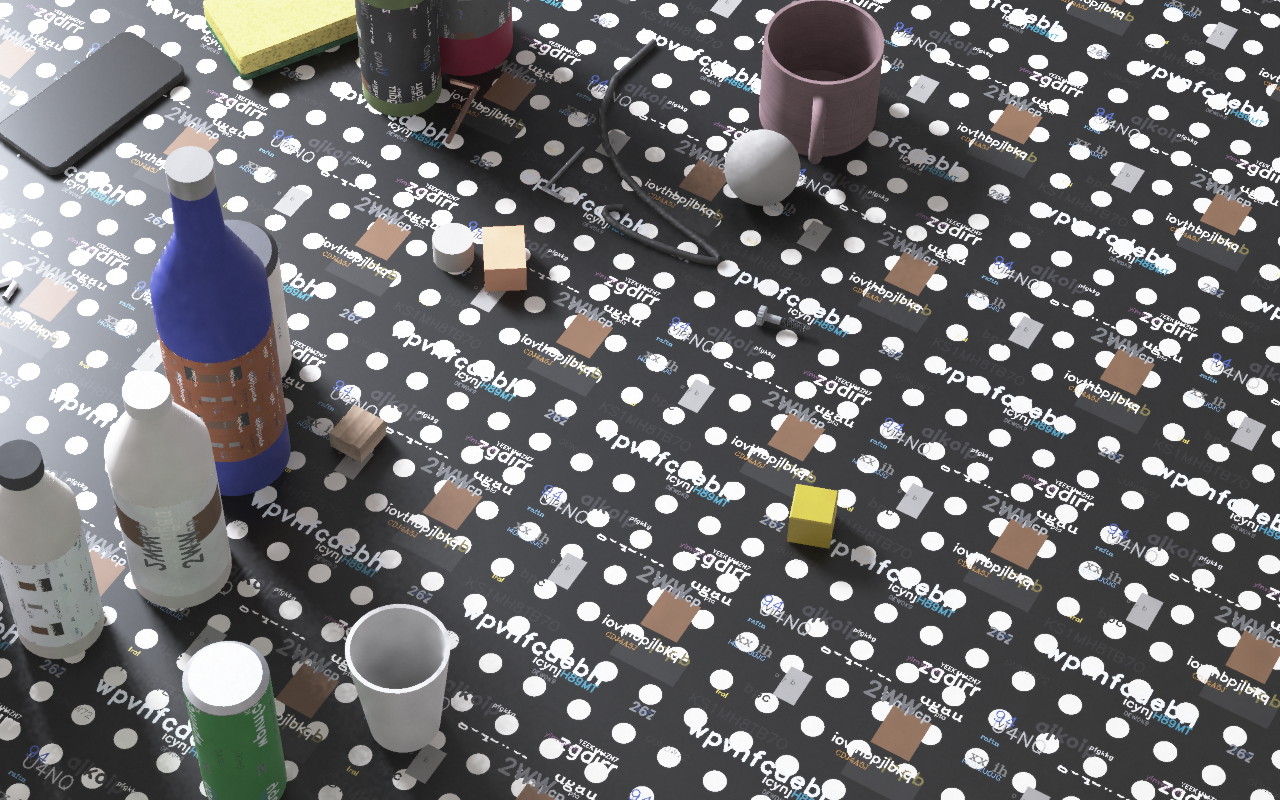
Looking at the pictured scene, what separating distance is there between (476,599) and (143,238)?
40.7 centimetres

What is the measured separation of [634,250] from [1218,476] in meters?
0.456

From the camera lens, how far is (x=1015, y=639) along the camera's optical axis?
6.331ft

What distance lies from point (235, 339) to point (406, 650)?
0.753 feet

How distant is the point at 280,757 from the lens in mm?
1818

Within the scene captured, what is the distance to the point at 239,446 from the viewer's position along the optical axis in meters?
1.947

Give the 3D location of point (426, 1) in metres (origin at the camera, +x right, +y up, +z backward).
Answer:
(-0.158, 0.294, -2.125)

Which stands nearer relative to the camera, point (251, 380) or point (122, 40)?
point (251, 380)

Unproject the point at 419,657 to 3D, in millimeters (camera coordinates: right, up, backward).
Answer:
(-143, -167, -1863)

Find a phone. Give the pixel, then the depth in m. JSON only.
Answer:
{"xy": [90, 103], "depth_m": 2.199}

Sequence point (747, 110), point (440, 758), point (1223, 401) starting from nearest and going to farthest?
1. point (440, 758)
2. point (1223, 401)
3. point (747, 110)

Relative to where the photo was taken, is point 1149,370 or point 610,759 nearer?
point 610,759

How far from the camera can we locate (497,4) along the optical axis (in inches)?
86.19

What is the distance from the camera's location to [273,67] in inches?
87.81

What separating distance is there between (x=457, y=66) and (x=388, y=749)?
0.601 metres

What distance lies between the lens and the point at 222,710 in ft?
5.691

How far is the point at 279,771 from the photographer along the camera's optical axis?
182.4cm

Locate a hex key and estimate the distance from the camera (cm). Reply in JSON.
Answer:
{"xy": [559, 174], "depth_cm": 217.0}

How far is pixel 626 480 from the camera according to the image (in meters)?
2.004
